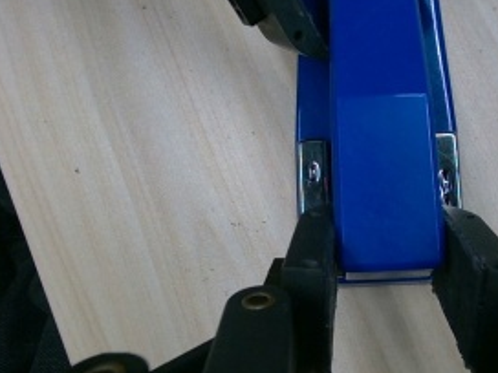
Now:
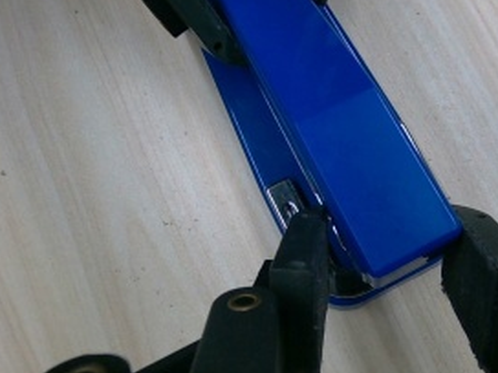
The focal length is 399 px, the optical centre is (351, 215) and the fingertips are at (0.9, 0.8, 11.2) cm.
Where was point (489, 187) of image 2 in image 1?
out of view
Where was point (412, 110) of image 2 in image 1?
[486, 112]
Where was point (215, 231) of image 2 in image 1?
[282, 233]
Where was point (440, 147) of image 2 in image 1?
out of view
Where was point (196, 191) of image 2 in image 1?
[264, 192]
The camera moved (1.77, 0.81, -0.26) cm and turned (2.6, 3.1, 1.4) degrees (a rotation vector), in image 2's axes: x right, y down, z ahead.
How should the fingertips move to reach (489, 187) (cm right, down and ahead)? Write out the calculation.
Match in image 1: out of view, so can't triangulate
Depth by eye ≈ 15.1 cm
Right of the camera = (x - centre x) × depth / focal length = (489 - 351) × 15.1 / 399 = 5.2 cm
Down from the camera = (y - centre y) × depth / focal length = (187 - 215) × 15.1 / 399 = -1.1 cm
Offset = (right, down, depth) - fingertips = (5.2, -1.1, 15.1) - (0.9, 0.8, 11.2) = (4.3, -1.9, 3.9) cm
If I closed now, would that point be between the fingertips? no
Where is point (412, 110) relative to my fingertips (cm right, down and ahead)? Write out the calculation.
Match in image 1: (486, 112)
Lens distortion: small
With the camera's turn undone = (486, 112) rotated by (-2.6, -3.1, -1.4) degrees = (459, 130)
Disparity in x = 459 - 412 = 47 px
Pixels from centre = 459 - 351 = 108 px
Depth = (focal length × move right - pixels from centre × move ahead) / disparity = (399 × 1.77 - 108 × (-0.26)) / 47 = (706.23 - (-28.08)) / 47 = 734.31 / 47 = 15.6 cm
Right of the camera = (x - centre x) × depth / focal length = (412 - 351) × 15.6 / 399 = 2.4 cm
Down from the camera = (y - centre y) × depth / focal length = (110 - 215) × 15.6 / 399 = -4.1 cm
Offset = (right, down, depth) - fingertips = (2.4, -4.1, 15.6) - (0.9, 0.8, 11.2) = (1.5, -4.9, 4.4) cm
If I closed now, would that point be between the fingertips? no
